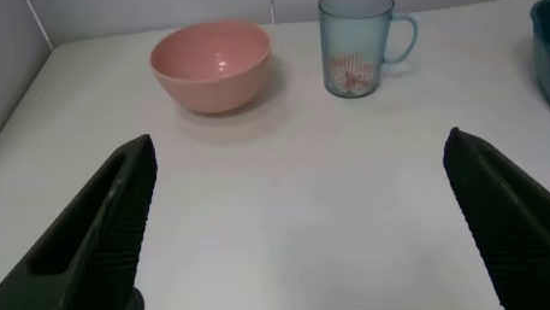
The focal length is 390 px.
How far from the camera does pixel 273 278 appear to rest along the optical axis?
36.2cm

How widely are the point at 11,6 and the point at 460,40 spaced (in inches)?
26.40

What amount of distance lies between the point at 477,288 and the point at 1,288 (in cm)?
36.2

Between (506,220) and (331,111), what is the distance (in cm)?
40.6

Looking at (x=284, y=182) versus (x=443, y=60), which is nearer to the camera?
(x=284, y=182)

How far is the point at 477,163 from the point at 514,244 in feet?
0.08

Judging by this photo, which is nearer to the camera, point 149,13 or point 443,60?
point 443,60

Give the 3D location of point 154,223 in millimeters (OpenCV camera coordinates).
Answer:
(-129, 74, 413)

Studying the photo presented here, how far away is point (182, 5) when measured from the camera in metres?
0.64

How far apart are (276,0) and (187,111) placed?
0.27m

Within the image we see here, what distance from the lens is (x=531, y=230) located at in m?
0.08

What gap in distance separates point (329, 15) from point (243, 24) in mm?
111

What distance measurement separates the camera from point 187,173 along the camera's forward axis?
1.484 feet

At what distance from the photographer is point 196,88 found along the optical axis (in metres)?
0.44

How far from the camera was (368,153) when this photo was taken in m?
0.44

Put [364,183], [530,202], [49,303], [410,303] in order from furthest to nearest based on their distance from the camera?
[364,183] > [410,303] > [530,202] > [49,303]

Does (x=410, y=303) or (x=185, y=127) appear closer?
(x=410, y=303)

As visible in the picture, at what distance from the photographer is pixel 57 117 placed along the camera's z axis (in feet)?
1.77

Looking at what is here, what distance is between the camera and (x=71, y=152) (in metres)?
0.49

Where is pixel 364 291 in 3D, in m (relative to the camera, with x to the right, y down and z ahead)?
(0.080, 0.122, 0.347)

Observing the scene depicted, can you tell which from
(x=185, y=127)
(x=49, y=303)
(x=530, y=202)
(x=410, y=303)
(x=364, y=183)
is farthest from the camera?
(x=185, y=127)

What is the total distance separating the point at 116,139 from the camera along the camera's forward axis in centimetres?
49.9

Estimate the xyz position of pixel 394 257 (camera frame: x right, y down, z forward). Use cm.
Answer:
(11.1, 9.6, 36.3)
